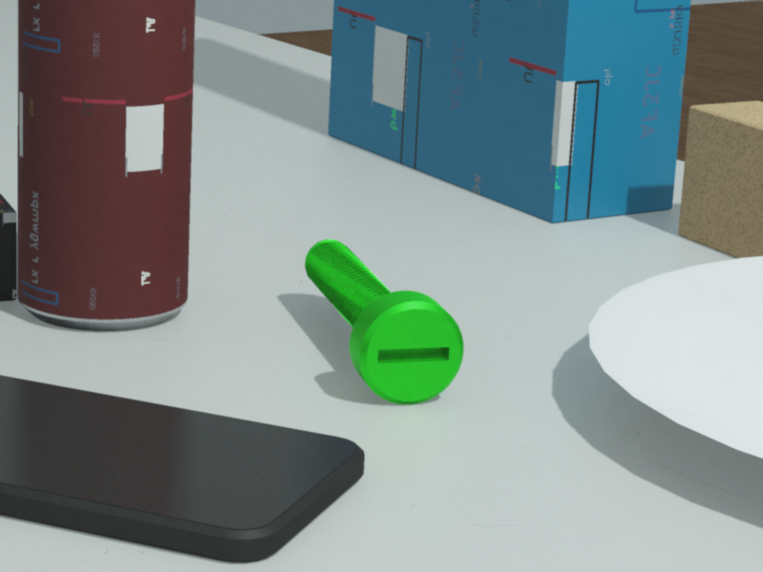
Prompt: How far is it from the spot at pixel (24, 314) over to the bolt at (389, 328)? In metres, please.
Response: Roughly 0.135 m.

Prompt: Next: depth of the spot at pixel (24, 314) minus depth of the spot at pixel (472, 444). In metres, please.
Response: Approximately 0.092 m.

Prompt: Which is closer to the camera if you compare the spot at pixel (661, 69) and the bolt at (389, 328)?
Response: Going with the bolt at (389, 328).

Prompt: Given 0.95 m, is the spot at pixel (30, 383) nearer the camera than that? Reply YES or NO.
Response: YES.

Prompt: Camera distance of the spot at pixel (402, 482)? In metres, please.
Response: 0.540 m or so.

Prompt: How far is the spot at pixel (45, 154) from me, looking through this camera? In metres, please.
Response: That's 0.633 m.

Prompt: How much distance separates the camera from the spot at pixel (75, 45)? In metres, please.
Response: 0.620 m or so.

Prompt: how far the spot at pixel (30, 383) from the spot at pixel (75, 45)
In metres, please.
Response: The distance is about 0.107 m.

